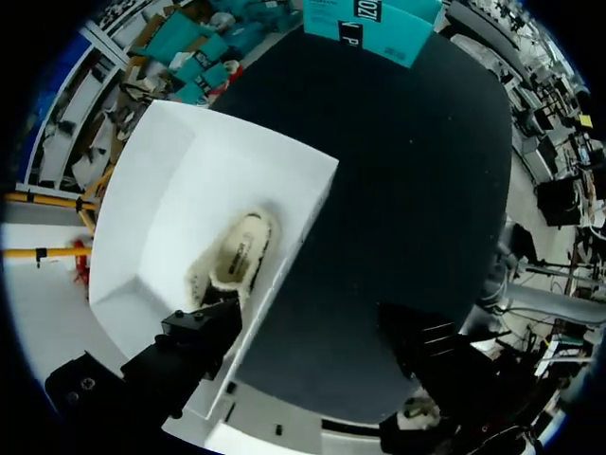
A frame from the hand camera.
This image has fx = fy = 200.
**How far is pixel (354, 93) located from pixel (436, 209)? (Unit: cm) A rough figure will do. Answer in JSON.**
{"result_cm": 27}

**Estimate depth: pixel (352, 266). (Unit: cm) A rough figure will do. Answer in JSON.**
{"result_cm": 30}

**Say how far pixel (380, 287) is from pixel (352, 266). (Unit: cm) A rough figure will do. Answer in JSON.**
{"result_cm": 6}

